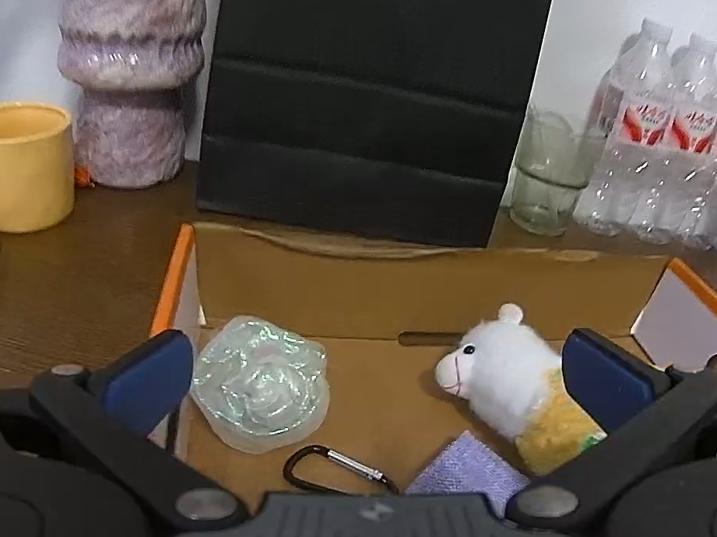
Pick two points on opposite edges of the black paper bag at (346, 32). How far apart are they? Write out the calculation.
Physical span ≈ 25.1 cm
Opposite edges: (219, 7), (536, 69)
Span in the image = √((536 - 219)² + (69 - 7)²) = 323 px
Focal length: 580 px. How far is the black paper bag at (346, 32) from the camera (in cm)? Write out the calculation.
Distance from the camera = focal length × physical span / span in the image = 580 × 25.1 / 323 = 45.1 cm
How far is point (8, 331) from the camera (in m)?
0.293
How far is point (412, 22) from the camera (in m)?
0.433
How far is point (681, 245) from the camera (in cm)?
59.3
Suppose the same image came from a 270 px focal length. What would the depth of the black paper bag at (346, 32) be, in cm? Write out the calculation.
Distance from the camera = focal length × physical span / span in the image = 270 × 25.1 / 323 = 21.0 cm
